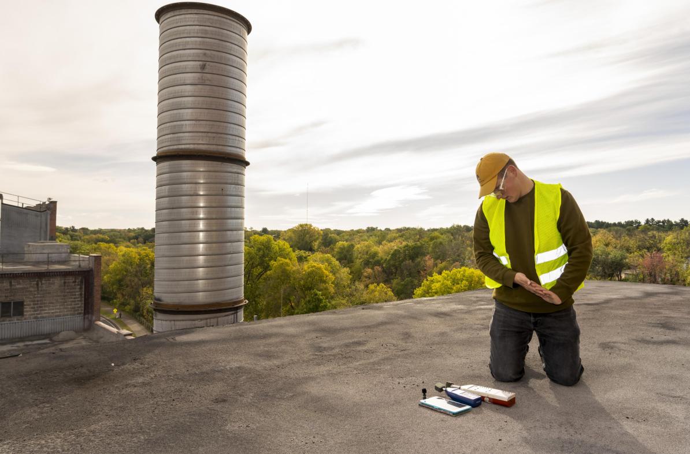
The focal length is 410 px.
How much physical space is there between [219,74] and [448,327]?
1070 centimetres

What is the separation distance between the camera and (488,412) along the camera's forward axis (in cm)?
366

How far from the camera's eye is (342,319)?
8.01 m

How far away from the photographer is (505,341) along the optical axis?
14.7 ft

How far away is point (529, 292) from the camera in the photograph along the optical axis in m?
4.39

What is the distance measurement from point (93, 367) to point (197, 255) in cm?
804

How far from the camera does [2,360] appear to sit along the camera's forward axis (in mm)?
5434

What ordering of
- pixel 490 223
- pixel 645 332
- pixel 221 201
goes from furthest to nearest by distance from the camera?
pixel 221 201 > pixel 645 332 > pixel 490 223

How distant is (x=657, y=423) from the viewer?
343 centimetres

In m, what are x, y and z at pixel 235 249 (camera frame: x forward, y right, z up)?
(13.80, -3.67, -0.77)

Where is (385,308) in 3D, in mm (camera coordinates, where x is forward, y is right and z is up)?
(9203, 911, -1829)

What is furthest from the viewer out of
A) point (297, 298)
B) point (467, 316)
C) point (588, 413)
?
point (297, 298)

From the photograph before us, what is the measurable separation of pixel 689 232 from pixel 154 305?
5921 cm

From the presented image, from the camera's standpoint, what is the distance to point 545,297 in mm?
4156

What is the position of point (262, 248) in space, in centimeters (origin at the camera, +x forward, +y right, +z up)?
(4622, -925, -237)

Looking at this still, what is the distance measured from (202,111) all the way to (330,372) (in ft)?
35.1

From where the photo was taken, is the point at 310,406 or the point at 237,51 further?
the point at 237,51

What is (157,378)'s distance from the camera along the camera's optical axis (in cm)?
473

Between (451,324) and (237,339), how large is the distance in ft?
12.4

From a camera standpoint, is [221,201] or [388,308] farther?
[221,201]

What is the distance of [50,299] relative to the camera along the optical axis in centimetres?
2247

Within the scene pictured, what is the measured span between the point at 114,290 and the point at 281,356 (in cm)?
6933
